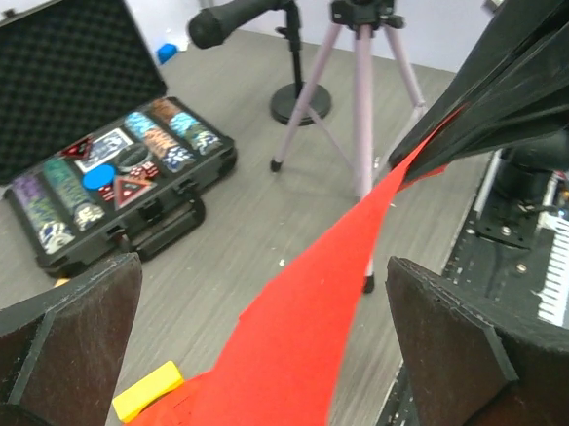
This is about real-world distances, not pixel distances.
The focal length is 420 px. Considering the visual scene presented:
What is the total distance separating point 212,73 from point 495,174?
588 millimetres

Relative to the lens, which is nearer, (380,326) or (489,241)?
(380,326)

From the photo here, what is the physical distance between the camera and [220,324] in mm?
534

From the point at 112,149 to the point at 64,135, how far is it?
0.101 meters

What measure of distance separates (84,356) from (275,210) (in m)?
0.542

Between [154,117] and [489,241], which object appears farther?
[154,117]

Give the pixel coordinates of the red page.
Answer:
(295, 354)

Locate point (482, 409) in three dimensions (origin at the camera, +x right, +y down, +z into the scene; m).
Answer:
(0.039, 0.039, 0.084)

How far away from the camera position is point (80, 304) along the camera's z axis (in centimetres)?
9.9

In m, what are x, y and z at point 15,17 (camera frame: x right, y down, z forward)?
(-0.397, -0.288, 0.598)

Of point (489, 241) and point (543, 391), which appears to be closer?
point (543, 391)

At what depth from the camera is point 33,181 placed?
25.47 inches

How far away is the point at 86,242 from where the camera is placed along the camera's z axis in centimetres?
56.8

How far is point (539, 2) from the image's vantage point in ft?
0.465

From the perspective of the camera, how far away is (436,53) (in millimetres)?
830

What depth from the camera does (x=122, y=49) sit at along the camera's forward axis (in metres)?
0.708

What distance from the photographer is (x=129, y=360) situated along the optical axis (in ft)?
1.696

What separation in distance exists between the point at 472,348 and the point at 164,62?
0.985 m
